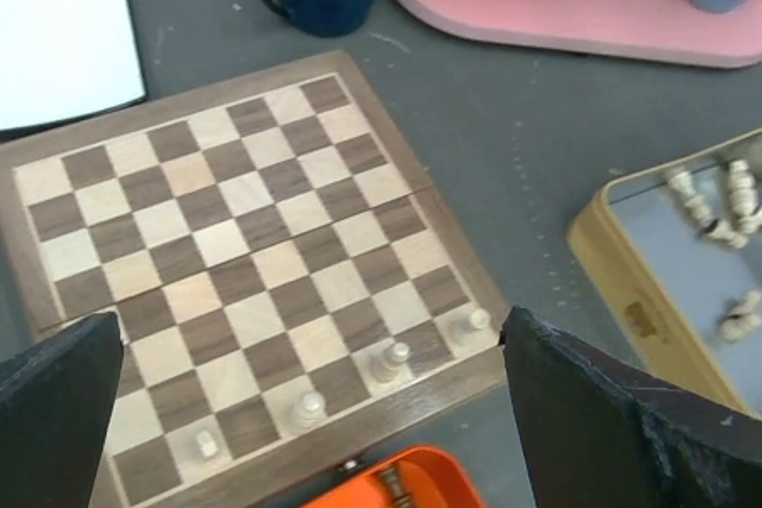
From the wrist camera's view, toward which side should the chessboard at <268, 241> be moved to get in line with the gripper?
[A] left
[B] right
[B]
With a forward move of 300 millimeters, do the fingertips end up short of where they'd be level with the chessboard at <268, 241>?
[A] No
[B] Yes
[A]
